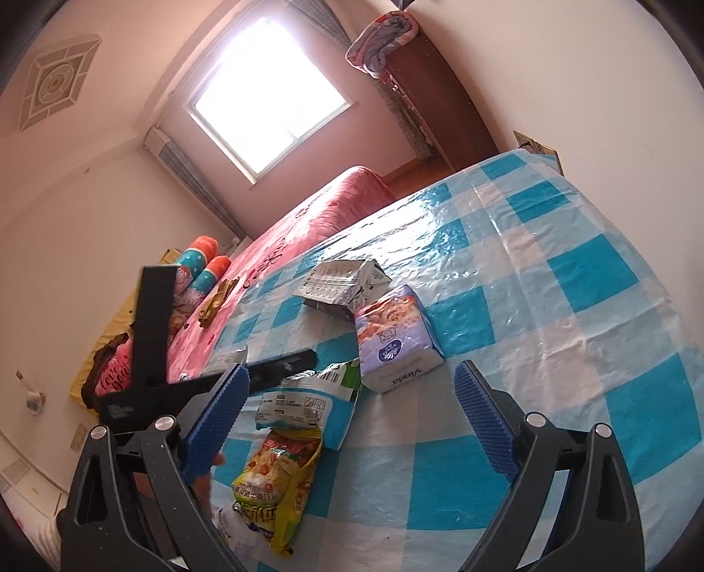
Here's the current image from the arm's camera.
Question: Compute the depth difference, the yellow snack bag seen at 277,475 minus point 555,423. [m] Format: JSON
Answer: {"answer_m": 0.05}

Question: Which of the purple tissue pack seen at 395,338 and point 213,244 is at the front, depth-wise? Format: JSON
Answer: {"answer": "purple tissue pack seen at 395,338"}

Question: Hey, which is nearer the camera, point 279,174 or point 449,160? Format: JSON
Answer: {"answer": "point 449,160"}

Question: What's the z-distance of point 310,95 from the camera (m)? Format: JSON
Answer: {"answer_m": 2.15}

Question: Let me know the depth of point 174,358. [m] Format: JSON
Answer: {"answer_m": 1.35}

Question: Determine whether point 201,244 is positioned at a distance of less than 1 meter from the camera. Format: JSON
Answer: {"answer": false}

